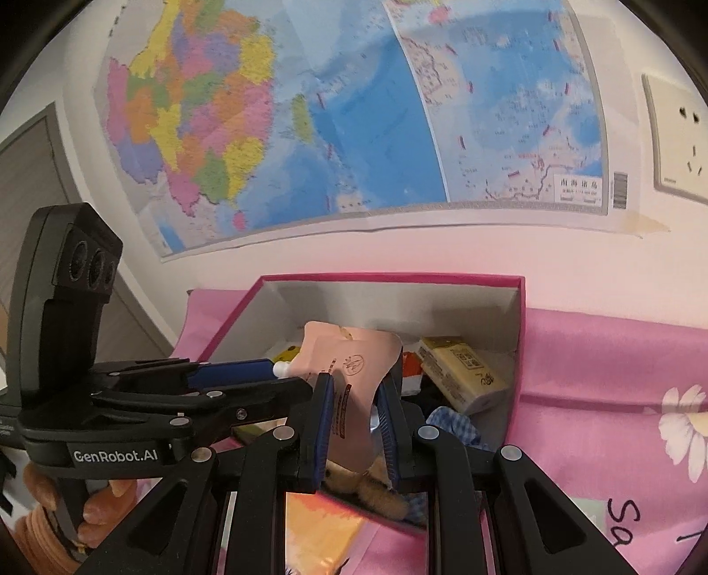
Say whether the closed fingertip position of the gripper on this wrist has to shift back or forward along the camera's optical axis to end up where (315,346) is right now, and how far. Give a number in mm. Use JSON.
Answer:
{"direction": "forward", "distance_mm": 25}

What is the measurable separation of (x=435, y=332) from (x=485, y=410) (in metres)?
0.088

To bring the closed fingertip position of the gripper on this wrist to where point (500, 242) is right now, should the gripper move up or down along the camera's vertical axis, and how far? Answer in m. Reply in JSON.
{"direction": "up", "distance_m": 0.092}

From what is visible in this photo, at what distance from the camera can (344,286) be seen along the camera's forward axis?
26.2cm

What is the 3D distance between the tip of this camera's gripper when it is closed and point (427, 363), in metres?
0.103

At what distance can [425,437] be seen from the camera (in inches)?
2.90

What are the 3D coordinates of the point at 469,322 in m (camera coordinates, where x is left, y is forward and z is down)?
(-0.098, 0.222, 0.010)

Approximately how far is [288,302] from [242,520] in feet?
0.999

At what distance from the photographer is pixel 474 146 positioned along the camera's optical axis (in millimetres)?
154

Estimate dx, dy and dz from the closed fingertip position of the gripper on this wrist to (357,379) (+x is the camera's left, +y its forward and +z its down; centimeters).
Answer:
(0.0, -1.2, -0.7)

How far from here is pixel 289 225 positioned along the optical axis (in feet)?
0.982

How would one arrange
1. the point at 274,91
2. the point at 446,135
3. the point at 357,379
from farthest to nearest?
the point at 274,91, the point at 446,135, the point at 357,379

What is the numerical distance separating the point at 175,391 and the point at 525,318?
0.724 feet

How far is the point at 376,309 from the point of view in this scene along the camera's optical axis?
267 millimetres

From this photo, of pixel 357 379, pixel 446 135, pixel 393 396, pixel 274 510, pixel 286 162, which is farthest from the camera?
pixel 286 162

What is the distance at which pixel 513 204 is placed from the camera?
16.8 centimetres

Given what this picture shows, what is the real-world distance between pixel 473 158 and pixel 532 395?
0.199m

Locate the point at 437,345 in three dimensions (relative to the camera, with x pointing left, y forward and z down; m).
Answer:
(-0.067, 0.219, 0.029)

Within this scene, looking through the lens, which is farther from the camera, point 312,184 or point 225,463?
point 312,184

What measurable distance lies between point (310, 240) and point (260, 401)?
224 millimetres

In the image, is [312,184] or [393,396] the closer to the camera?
[393,396]

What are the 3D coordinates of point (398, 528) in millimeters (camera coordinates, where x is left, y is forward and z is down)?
(-20, 94, 99)

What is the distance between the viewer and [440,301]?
0.221 m

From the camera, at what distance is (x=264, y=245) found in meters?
0.347

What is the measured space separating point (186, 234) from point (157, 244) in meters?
0.232

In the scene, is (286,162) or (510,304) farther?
(286,162)

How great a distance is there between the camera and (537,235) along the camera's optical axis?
0.565ft
